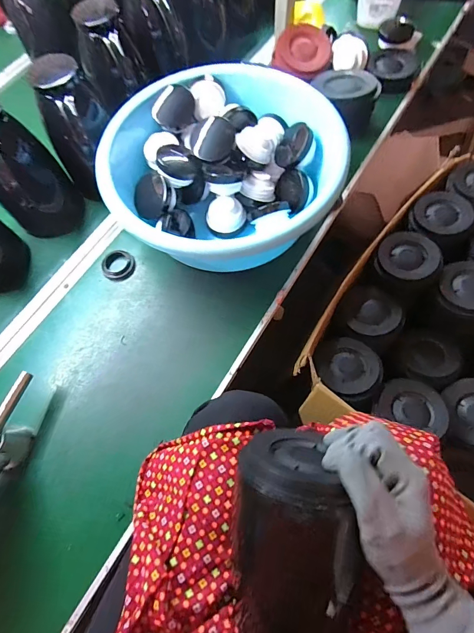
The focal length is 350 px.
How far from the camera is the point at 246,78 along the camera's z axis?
0.635 m

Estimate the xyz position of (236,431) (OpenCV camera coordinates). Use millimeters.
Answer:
(-1, 133, 402)

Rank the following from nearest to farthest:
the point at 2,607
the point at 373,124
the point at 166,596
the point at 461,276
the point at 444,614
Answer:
the point at 444,614 → the point at 166,596 → the point at 2,607 → the point at 461,276 → the point at 373,124

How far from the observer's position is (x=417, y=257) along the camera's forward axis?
0.661 meters

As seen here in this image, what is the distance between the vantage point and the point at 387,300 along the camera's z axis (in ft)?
2.225

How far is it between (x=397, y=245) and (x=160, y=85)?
0.518 metres

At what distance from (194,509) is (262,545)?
0.096m

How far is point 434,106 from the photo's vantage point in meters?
1.810

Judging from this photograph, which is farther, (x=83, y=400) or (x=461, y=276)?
(x=461, y=276)

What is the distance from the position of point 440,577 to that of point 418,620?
4.0 cm

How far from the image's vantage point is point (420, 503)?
277mm

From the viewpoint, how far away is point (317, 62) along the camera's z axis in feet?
2.411

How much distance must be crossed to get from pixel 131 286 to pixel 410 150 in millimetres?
930

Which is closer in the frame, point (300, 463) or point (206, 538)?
point (300, 463)

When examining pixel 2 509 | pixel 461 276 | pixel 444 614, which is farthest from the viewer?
pixel 461 276

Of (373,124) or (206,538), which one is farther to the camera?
(373,124)

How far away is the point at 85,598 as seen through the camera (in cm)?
44.0

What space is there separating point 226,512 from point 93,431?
0.262 metres

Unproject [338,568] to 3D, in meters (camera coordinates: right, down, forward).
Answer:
(0.087, 0.216, 0.297)

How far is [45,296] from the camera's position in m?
0.606

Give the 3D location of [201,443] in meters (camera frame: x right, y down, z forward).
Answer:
(-0.041, 0.147, 0.402)

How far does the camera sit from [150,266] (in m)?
0.619

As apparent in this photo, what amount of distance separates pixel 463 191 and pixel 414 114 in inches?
57.22
